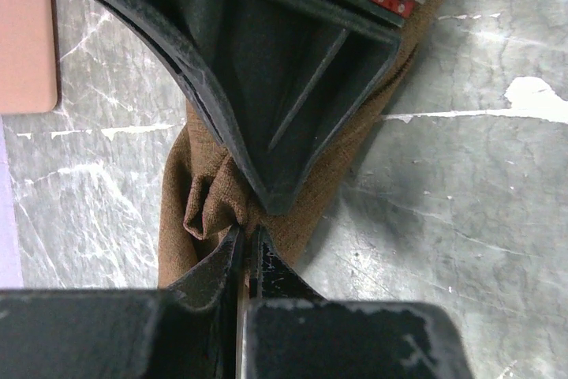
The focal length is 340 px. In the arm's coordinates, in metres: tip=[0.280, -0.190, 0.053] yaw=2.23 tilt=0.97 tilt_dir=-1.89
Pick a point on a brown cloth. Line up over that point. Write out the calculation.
Brown cloth: pixel (209, 200)
Where the gripper would land: (276, 224)
Gap right in the picture ≈ -0.006 m
Gap up in the picture ≈ 0.015 m
Picture right, in the arm's axes = (cos(yaw), sin(yaw)) = (cos(2.23), sin(2.23)) = (-0.612, 0.790)
Picture up, in the arm's axes = (-sin(yaw), cos(yaw)) = (-0.790, -0.612)
Move = gap right * picture right + gap up * picture up = -0.006 * (-0.612, 0.790) + 0.015 * (-0.790, -0.612) = (-0.008, -0.014) m
Goal = tip + move = (0.280, -0.190) + (-0.008, -0.014) = (0.272, -0.204) m
Length of the move = sqrt((-0.008)^2 + (-0.014)^2) = 0.016 m
Lined up before the move (within 0.02 m)? 0.016 < 0.02, so yes
